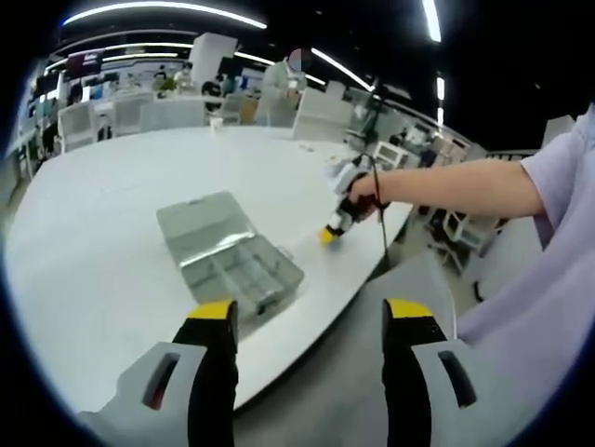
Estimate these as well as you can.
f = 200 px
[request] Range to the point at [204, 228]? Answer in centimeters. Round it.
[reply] around 32 cm
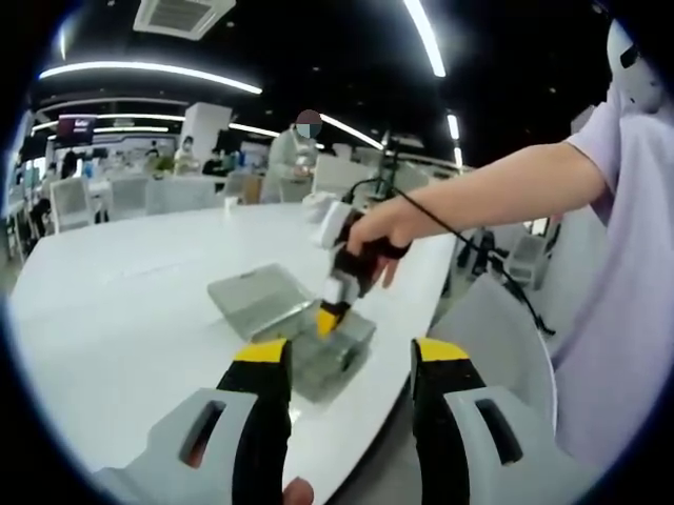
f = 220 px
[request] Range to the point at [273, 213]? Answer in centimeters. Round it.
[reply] around 126 cm
